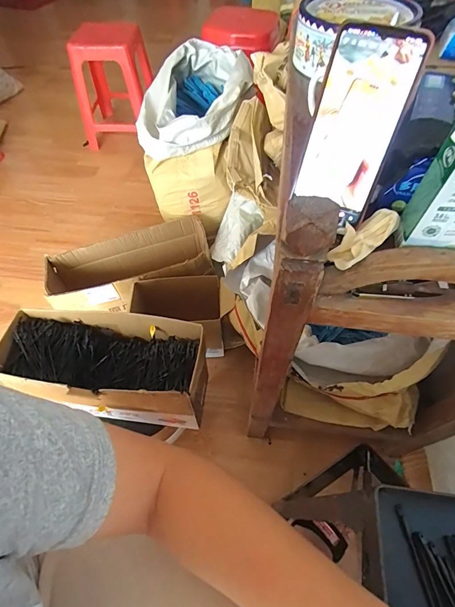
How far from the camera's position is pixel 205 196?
3.425 ft

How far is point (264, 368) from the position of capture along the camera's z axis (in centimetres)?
51.6

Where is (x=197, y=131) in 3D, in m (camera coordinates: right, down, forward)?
(-0.079, -0.456, 0.885)

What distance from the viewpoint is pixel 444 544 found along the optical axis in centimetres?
24.1

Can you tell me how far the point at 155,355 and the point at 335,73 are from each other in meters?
0.543

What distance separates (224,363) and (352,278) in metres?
0.761

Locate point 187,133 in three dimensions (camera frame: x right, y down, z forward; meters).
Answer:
(-0.105, -0.453, 0.890)

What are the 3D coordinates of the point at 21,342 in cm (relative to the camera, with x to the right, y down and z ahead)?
(-39.3, 7.5, 63.8)

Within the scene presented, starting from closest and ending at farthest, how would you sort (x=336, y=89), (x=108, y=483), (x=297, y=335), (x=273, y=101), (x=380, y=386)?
(x=108, y=483), (x=336, y=89), (x=297, y=335), (x=380, y=386), (x=273, y=101)

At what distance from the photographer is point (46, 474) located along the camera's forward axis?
193mm

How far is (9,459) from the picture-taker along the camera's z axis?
17.5 cm

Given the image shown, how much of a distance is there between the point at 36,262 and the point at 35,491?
4.594 ft

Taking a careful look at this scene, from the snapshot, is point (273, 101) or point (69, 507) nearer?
point (69, 507)

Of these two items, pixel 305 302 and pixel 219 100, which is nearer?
pixel 305 302

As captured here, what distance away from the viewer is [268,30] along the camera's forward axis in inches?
65.16

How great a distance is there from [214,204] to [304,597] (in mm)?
1008

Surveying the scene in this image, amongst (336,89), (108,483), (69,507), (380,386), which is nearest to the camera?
(69,507)

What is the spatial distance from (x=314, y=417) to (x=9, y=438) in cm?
69.8

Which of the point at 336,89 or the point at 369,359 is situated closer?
the point at 336,89

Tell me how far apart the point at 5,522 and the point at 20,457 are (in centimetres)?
3.3

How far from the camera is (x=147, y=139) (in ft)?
3.070

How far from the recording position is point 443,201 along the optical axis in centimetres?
27.6

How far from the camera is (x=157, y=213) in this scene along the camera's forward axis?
151.0 centimetres
